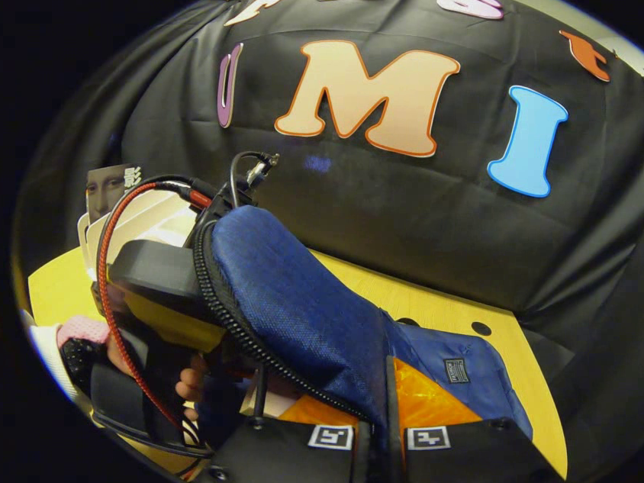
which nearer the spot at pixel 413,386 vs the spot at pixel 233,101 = The spot at pixel 413,386
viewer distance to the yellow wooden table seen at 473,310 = 484 millimeters
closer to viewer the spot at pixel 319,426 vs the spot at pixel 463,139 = The spot at pixel 319,426
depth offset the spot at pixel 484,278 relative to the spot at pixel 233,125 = -99 millimeters
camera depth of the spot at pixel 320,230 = 619 millimeters
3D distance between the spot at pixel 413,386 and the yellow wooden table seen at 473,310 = 515 millimeters
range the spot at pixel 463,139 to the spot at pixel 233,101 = 583 millimeters
